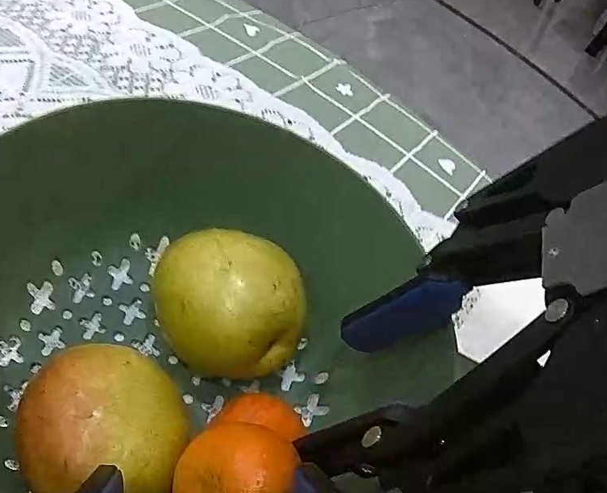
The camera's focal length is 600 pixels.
The z-distance from the camera to the surface at [288, 276] is 24.4 cm.
The 3D distance between the surface at [293, 60] and the surface at [288, 276] comes to 28.8 cm.
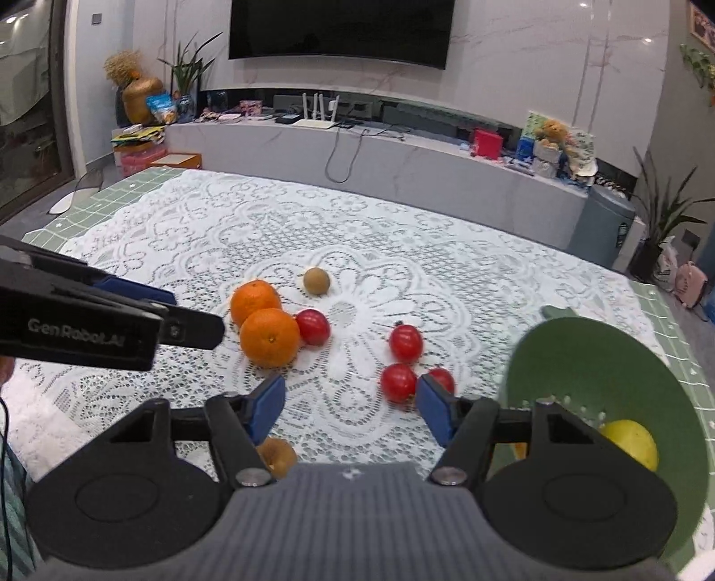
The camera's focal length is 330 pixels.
The z-distance from the camera to the surface at [357, 113] is 159.6 cm.
The 3D distance between the surface at [506, 83] and the surface at [357, 113] comes to 80.8 cm.
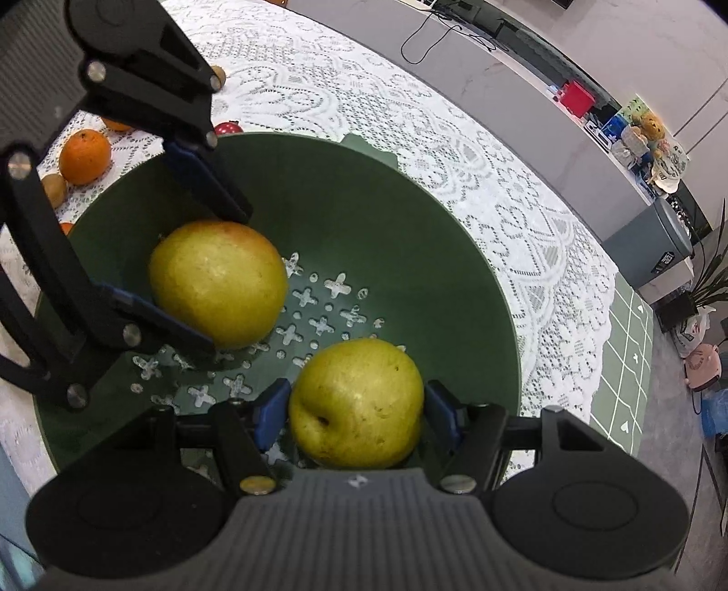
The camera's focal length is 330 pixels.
The z-distance from the camera to the surface at [328, 270] is 21.2 cm.
The 3D distance between the surface at [458, 34] and the surface at [286, 392] comes to 155.2 cm.
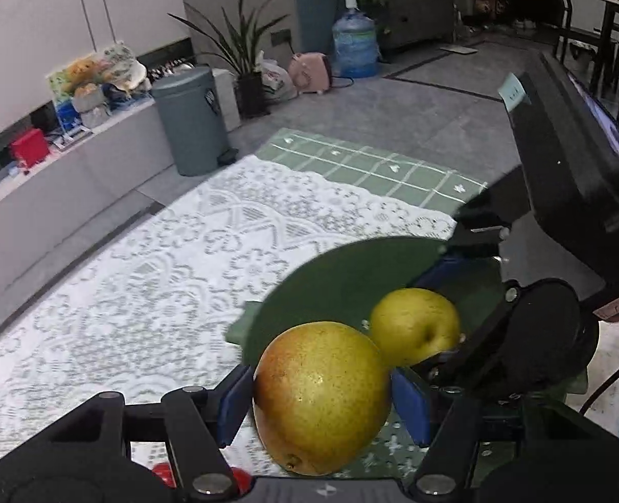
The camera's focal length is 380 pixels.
The z-distance from the camera to the surface at [553, 73] is 10.2 cm.
The 3D distance between the surface at [589, 54] and the surface at [73, 53] comes to 348.5 cm.
